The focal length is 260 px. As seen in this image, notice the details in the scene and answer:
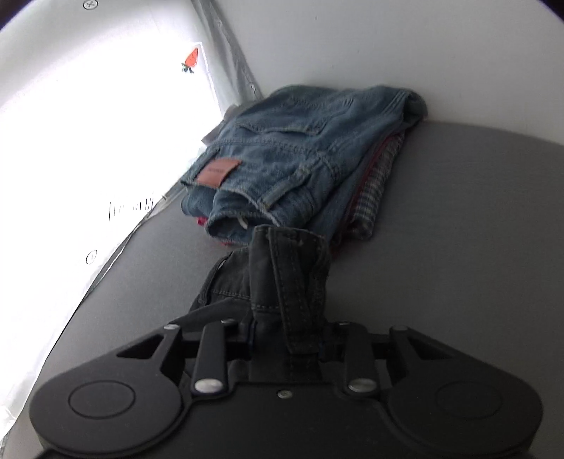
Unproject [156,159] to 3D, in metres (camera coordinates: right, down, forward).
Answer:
(-0.253, -0.166, 0.449)

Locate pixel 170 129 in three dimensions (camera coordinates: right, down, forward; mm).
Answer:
(-231, -229, 451)

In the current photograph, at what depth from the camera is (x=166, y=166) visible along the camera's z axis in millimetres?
465

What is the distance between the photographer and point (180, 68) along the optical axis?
41.5 centimetres

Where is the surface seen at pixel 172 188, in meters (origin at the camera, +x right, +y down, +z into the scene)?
(-0.185, -0.092, 0.392)

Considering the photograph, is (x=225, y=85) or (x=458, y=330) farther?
(x=225, y=85)

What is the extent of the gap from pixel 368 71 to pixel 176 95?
14.43 inches

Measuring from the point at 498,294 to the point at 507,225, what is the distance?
0.228 feet

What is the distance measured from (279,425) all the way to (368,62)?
18.90 inches

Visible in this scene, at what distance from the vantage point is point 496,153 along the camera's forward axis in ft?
0.718

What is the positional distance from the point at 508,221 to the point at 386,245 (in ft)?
0.395

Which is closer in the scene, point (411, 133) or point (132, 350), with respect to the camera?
point (132, 350)

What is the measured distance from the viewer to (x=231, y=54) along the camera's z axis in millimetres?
464

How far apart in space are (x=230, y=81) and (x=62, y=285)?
55.0 centimetres

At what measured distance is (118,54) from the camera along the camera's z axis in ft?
0.965

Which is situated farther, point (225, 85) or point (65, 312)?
point (225, 85)

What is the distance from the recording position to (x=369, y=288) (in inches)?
7.31

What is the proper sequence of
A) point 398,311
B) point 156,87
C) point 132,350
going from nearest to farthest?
1. point 132,350
2. point 398,311
3. point 156,87

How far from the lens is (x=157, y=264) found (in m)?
0.286

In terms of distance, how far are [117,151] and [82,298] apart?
25.2 cm

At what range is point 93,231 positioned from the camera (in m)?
0.378

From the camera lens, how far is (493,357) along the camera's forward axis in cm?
12.0

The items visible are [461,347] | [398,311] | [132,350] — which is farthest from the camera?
[398,311]
